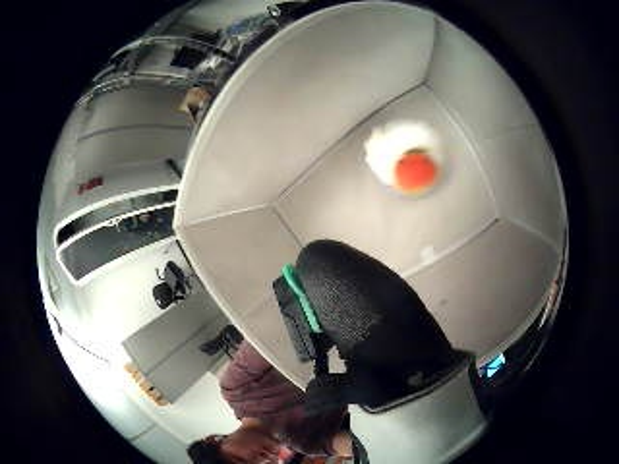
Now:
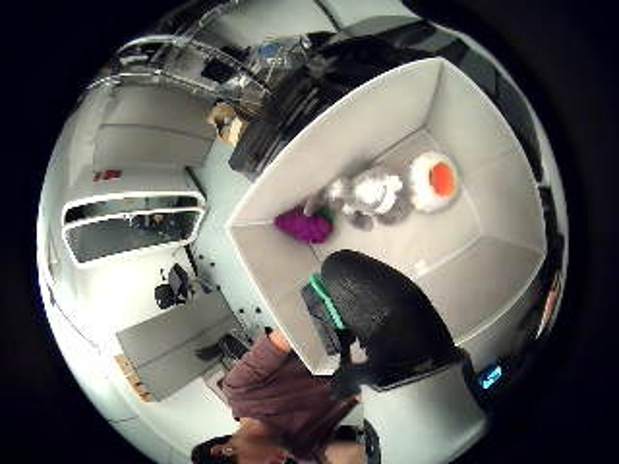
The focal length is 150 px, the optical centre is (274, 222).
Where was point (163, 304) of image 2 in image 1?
[163, 304]
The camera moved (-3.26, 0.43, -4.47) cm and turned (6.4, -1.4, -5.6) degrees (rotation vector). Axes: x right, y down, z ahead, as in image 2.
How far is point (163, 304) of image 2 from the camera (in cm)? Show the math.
In image 1: (163, 304)
Lens distortion: too large to triangulate
Depth by eye ≈ 64.5 cm
